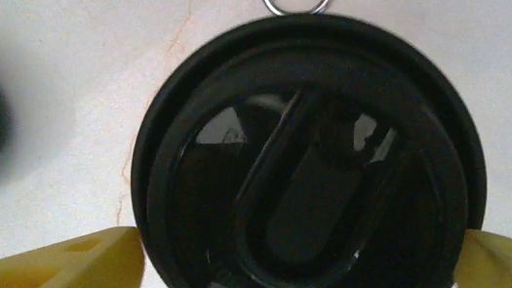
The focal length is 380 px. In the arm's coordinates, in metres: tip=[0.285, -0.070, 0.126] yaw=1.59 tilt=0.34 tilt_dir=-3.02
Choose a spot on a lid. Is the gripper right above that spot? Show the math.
Lid: pixel (311, 179)
Spot straight below the gripper: (300, 247)
Gap right in the image ~ 0.002 m
Gap up in the image ~ 0.019 m
Image right, in the arm's axes = (cos(yaw), sin(yaw)) = (cos(1.59), sin(1.59)) = (-0.019, 1.000)
Image up, in the arm's axes = (-sin(yaw), cos(yaw)) = (-1.000, -0.019)
Move = gap right * image right + gap up * image up = 0.002 * (-0.019, 1.000) + 0.019 * (-1.000, -0.019) = (-0.019, 0.002) m
Goal = tip + move = (0.285, -0.070) + (-0.019, 0.002) = (0.266, -0.068) m
Distance to move = sqrt((-0.019)**2 + 0.002**2) = 0.019 m
Lined up (within 0.02 m)? 0.019 < 0.02, so yes
